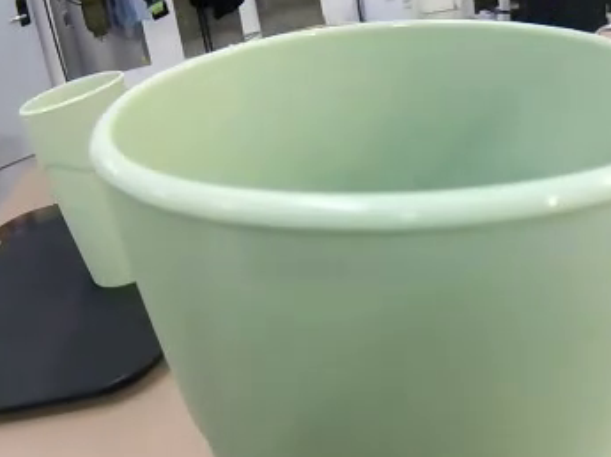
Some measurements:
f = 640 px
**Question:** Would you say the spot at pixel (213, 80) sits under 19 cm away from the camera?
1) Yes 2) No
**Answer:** 1

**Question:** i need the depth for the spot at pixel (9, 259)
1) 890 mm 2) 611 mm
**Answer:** 2

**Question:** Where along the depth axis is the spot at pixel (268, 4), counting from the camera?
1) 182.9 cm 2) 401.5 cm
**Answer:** 2

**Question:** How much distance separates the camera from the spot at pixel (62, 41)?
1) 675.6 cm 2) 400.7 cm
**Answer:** 2

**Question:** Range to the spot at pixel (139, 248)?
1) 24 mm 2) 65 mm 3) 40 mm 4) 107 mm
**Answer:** 2

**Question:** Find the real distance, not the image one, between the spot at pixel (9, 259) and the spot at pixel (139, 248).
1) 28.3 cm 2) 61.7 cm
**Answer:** 2

